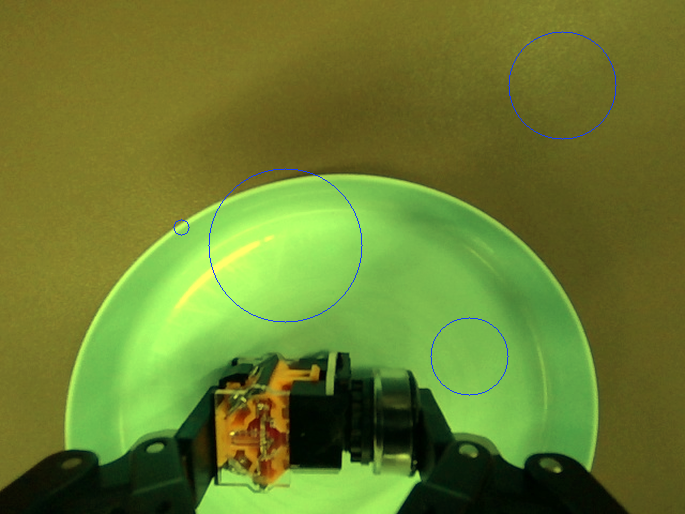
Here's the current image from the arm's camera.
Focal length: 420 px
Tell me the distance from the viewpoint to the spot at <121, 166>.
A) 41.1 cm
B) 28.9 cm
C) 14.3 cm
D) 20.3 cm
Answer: C
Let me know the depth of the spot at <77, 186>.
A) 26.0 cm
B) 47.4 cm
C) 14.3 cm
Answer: C
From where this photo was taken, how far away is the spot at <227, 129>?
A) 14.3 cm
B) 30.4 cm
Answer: A
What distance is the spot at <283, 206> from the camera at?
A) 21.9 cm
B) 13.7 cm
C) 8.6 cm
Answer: B
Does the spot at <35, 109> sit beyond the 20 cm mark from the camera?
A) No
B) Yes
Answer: A
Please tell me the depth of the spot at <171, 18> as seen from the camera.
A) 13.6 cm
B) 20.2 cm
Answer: A
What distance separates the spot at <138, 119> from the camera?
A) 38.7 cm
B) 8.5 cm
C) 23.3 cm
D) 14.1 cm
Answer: D
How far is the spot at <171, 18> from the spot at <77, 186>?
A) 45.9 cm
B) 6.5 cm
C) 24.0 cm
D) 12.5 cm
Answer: B
